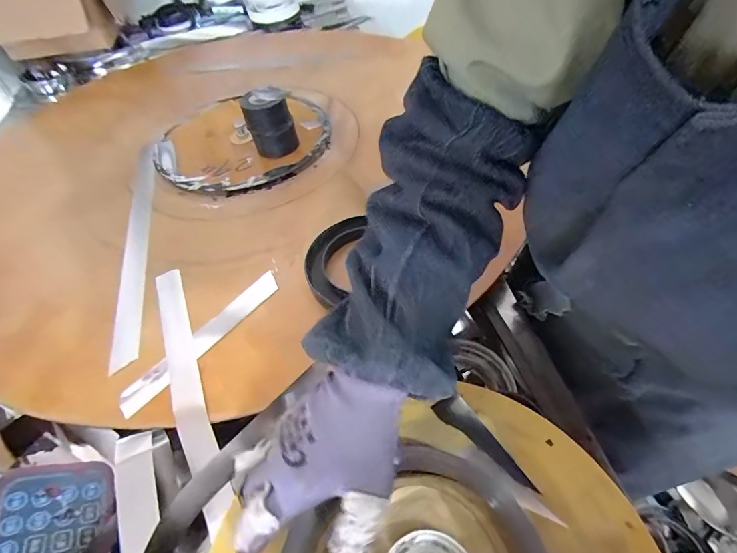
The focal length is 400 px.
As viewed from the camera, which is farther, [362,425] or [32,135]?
[32,135]

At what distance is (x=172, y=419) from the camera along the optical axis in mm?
374

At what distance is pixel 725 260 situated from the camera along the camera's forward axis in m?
0.187

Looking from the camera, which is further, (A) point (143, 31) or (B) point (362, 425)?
(A) point (143, 31)

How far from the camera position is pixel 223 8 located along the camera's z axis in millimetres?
1176

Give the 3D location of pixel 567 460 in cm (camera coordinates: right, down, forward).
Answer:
(16.6, 15.3, 33.0)

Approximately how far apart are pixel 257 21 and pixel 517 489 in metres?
1.260

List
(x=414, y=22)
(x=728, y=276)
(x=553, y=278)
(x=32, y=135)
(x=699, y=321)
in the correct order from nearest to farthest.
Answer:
(x=728, y=276) → (x=699, y=321) → (x=553, y=278) → (x=32, y=135) → (x=414, y=22)

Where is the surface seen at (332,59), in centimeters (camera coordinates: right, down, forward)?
(-8.3, -50.5, 92.2)

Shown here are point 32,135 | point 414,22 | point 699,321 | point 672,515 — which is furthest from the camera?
point 414,22

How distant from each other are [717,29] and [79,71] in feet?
4.121

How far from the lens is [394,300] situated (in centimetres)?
25.6

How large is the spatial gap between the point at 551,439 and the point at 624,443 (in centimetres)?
17.1

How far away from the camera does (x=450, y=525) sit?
0.309m

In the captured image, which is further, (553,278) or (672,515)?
(672,515)

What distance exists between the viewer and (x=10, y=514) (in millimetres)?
306

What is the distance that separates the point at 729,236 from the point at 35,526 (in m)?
0.493

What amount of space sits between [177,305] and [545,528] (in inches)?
16.21

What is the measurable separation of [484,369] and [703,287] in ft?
0.819

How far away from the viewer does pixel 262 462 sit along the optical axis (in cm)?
27.2

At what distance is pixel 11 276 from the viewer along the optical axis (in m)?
0.492

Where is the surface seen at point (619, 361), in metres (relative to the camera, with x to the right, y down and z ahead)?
(0.245, 0.083, 0.386)

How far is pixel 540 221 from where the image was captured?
278 mm
